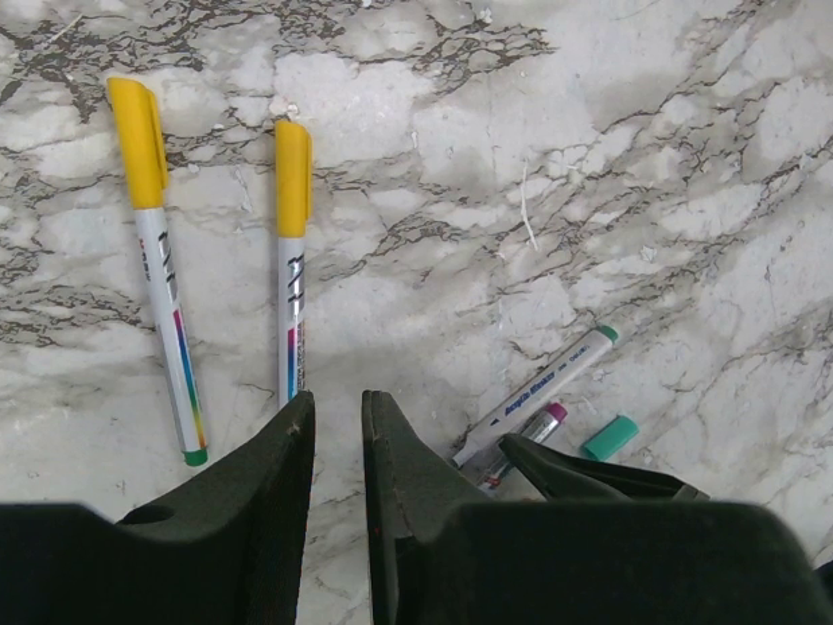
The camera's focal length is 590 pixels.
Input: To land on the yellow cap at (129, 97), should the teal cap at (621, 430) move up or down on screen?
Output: Up.
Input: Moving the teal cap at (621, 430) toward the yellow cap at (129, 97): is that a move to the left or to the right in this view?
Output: Left.
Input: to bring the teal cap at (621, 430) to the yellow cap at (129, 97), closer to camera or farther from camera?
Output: Closer.
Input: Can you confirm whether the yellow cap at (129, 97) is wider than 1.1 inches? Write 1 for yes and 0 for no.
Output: 0
